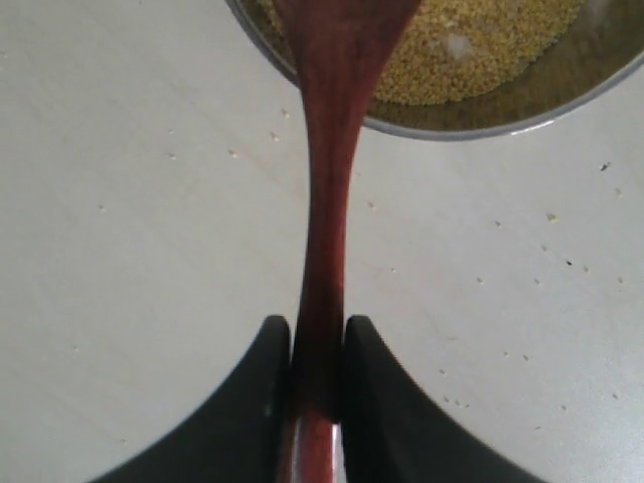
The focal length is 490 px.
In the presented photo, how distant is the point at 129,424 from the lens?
25.5 cm

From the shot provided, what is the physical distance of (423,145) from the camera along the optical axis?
0.207 m

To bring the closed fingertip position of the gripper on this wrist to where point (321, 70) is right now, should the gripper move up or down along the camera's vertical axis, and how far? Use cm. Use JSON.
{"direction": "up", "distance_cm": 6.5}

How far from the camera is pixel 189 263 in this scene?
8.85 inches

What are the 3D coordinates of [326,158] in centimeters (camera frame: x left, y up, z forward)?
(-0.1, 1.4, 10.9)

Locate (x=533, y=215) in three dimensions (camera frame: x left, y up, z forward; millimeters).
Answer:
(-93, 2, 217)

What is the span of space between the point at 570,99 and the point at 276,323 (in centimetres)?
10.0

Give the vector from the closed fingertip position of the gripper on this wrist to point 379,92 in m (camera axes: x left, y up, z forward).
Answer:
(-0.019, 0.072, 0.034)

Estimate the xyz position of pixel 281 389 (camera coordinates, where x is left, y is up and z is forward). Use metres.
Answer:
(0.007, -0.029, 0.086)

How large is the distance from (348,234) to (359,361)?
0.420 feet

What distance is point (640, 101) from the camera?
0.660ft

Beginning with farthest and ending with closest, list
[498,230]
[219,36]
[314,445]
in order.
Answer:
1. [498,230]
2. [219,36]
3. [314,445]

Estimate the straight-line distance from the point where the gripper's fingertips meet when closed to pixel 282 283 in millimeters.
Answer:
109

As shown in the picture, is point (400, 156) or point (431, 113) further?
point (400, 156)

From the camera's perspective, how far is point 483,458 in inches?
2.58

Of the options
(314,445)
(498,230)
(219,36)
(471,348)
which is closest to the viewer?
(314,445)

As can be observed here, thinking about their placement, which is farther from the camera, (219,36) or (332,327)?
(219,36)

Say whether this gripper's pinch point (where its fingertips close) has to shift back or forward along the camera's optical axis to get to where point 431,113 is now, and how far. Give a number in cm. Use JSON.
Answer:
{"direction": "forward", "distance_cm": 3.3}

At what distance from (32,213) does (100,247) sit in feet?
0.101

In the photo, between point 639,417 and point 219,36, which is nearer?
point 219,36

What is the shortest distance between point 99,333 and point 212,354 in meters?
0.054

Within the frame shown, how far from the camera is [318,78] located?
0.108 m

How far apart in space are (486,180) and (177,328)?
0.512 ft

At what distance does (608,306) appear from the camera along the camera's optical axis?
0.763 feet

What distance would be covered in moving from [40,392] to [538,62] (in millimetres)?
263

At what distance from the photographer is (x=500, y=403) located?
251 mm

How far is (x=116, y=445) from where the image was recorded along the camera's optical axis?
259mm
